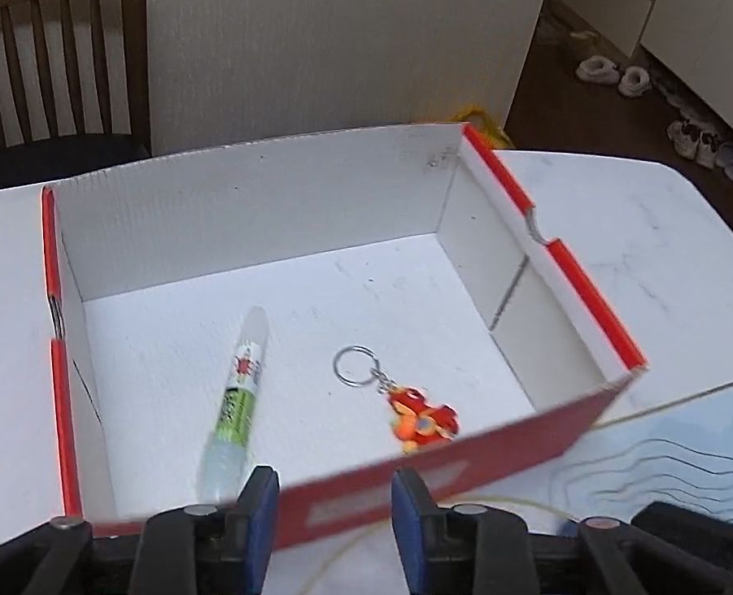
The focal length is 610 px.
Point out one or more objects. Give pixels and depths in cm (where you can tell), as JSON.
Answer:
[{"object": "red cardboard box", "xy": [513, 445]}, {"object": "wooden chair", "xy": [33, 63], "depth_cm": 91.5}]

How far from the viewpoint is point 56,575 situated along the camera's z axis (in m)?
0.072

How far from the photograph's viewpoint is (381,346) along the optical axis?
0.407 metres

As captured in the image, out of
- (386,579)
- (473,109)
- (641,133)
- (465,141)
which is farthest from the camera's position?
(641,133)

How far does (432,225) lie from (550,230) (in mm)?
117

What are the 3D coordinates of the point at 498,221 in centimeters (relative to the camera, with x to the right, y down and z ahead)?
(8.7, -5.0, 39.3)

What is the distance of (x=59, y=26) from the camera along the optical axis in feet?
2.916

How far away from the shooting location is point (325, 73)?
1.225 meters

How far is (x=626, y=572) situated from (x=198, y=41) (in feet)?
3.876

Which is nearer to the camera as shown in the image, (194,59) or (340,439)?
(340,439)

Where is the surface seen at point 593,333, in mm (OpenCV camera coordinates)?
(126, 19, 321)

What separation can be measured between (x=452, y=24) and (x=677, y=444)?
108.9cm

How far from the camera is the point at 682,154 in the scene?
2144 mm

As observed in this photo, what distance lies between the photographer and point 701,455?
0.390 meters

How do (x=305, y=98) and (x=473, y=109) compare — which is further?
(x=473, y=109)

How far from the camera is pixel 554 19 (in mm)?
2730

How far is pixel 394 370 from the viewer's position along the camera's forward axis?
0.397m

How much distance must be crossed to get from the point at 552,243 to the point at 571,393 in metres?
0.091
